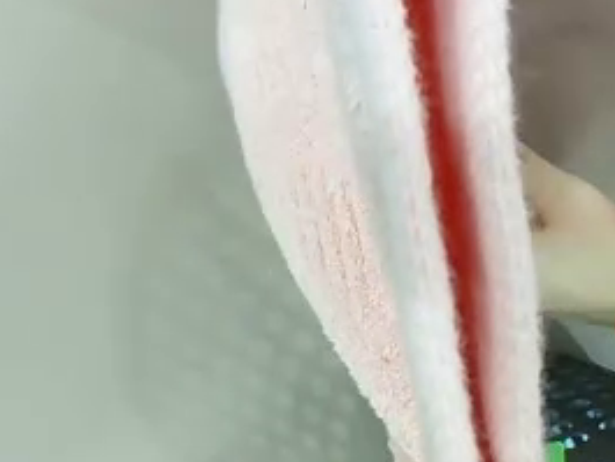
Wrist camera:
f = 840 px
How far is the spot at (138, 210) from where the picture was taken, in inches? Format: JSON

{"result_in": 20.7}

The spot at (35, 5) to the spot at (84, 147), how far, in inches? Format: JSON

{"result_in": 3.7}

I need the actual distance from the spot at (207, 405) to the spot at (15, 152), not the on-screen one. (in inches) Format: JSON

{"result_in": 8.2}

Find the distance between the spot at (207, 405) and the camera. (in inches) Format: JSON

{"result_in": 22.0}

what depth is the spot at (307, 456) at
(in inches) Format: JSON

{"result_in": 22.8}

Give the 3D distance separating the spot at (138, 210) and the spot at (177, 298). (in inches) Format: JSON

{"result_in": 2.5}

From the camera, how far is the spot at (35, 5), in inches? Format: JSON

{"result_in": 19.3}

